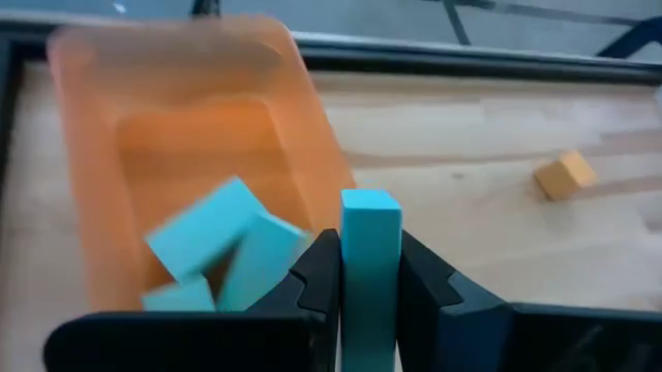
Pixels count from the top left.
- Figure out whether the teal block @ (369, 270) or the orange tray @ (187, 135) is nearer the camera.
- The teal block is closest.
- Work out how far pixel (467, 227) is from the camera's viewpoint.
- 272 millimetres from the camera.
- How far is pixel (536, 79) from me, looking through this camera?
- About 375 millimetres from the camera.
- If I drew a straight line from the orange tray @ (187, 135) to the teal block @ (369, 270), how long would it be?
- Around 201 millimetres.
